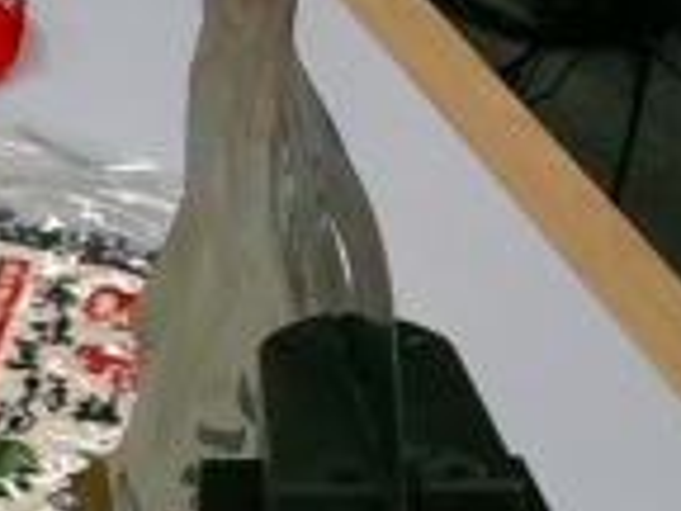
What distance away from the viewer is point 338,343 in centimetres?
10.4

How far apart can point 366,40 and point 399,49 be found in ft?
0.097

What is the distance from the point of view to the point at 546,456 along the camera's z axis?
0.428 metres

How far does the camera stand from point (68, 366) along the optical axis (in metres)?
0.363

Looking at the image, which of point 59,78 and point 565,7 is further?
point 565,7

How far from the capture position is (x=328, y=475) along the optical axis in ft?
0.256

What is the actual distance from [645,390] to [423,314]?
0.349 ft

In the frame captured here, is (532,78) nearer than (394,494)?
No

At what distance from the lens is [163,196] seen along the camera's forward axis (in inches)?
17.57

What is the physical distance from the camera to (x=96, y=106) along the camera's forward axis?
1.577ft

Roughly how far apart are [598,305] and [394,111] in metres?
0.142

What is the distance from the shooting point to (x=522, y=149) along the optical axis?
22.38 inches

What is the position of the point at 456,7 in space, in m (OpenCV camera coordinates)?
(0.189, -0.414, 1.780)

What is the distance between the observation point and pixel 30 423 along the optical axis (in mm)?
343

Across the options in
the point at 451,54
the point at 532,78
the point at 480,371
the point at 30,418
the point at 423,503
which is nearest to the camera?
the point at 423,503

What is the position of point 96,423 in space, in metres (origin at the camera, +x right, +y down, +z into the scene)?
(-0.085, 0.059, 0.351)

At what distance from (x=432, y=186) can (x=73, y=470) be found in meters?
0.244

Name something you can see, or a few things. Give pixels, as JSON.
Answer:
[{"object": "beige pouch", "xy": [253, 205]}]
